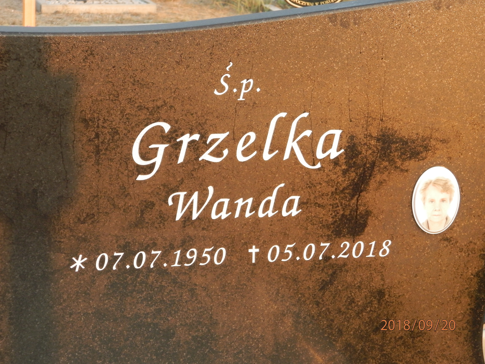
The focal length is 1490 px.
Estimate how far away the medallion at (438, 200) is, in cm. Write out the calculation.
Edge pixels: (435, 166), (435, 233)
Real size: about 14.4 cm
Apparent size = 233 - 166 = 67 px
Distance from the camera = focal length * real size / apparent size = 1490 * 14.4 / 67 = 320.2 cm
